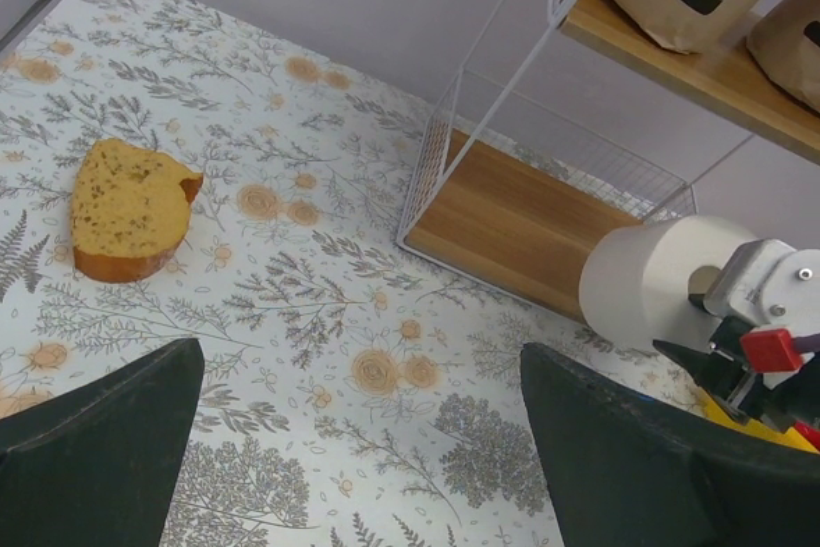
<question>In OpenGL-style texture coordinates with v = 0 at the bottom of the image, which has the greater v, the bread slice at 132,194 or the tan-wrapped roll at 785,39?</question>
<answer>The tan-wrapped roll</answer>
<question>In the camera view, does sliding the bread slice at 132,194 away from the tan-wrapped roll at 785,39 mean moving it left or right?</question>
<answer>Left</answer>
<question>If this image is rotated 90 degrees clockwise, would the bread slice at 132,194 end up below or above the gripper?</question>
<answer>Above</answer>
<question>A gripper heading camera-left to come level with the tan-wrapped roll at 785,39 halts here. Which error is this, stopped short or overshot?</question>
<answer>Overshot</answer>
